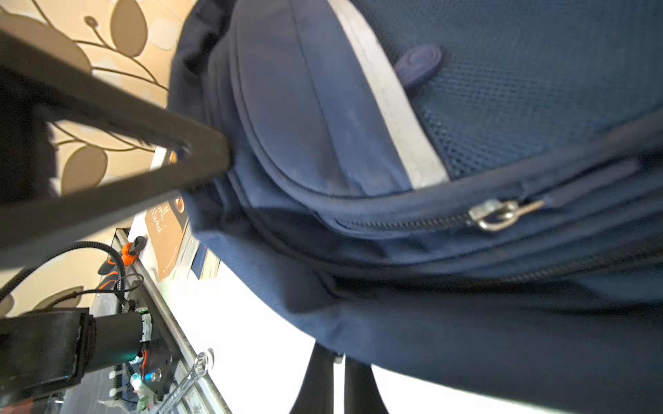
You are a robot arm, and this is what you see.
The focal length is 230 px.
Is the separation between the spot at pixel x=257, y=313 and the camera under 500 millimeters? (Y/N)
Y.
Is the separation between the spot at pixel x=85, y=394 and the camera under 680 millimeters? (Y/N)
Y.
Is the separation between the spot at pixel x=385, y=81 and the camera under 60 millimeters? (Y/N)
N.
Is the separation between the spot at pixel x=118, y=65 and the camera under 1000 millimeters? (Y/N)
Y.
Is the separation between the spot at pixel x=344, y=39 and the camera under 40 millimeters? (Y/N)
N.
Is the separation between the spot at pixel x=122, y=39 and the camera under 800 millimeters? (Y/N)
Y.
